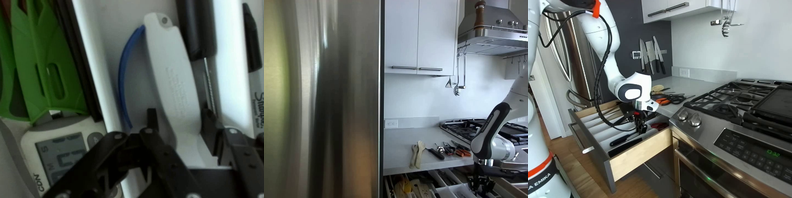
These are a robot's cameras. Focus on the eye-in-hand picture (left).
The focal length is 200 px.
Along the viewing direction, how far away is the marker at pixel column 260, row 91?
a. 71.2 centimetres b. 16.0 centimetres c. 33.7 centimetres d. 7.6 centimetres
b
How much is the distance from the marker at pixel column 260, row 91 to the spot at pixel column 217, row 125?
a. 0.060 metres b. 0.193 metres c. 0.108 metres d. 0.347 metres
a
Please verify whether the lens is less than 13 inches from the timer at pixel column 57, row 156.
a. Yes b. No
a
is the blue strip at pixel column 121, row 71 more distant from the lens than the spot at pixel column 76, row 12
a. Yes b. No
a
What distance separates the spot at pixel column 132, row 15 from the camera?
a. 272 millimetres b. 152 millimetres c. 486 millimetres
b
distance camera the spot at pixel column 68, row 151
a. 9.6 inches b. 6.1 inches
b
